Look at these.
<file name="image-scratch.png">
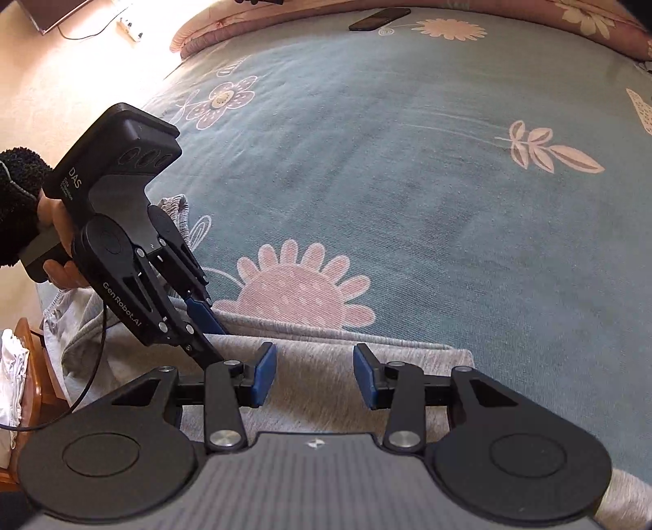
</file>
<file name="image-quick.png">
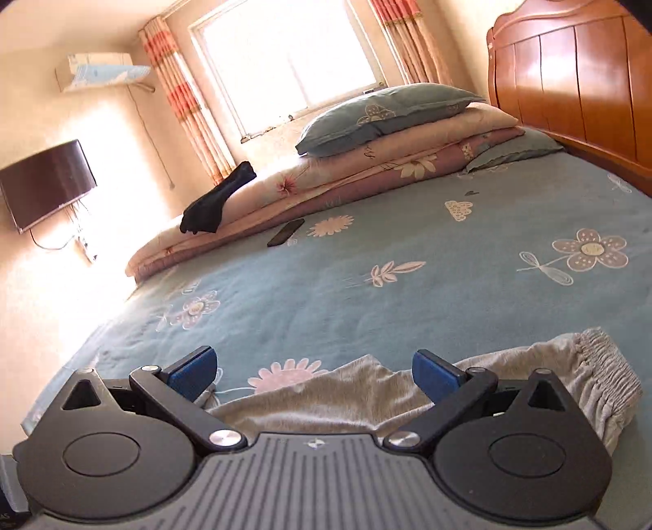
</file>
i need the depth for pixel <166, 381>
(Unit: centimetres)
Looks like 8.6 cm.
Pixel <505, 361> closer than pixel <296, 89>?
Yes.
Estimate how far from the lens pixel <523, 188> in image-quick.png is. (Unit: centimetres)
Roughly 65.1 cm.
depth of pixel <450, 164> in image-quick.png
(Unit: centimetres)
Somewhere near 94.0 cm.
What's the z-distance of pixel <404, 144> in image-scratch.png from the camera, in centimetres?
The depth is 28.6 cm.
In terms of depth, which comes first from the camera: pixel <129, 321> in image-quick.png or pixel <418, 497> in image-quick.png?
Pixel <418, 497> in image-quick.png is closest.
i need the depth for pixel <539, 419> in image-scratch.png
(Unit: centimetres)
That's 5.2 cm.
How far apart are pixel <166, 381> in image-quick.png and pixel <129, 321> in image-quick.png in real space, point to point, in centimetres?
Around 109.6 cm.
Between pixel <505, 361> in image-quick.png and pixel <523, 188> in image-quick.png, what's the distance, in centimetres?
approx 60.6 cm
